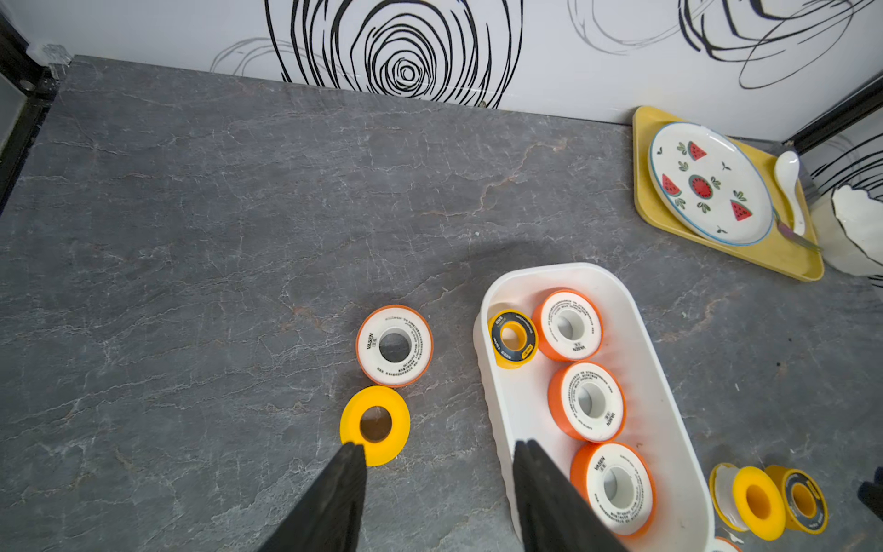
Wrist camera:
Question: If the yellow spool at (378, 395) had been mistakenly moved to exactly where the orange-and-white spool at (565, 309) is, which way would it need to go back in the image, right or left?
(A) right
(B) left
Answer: B

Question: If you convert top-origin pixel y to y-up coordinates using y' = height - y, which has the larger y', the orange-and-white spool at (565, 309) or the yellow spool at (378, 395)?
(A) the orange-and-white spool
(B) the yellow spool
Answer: A

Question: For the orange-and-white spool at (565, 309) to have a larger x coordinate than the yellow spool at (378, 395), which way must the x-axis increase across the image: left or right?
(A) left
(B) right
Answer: B

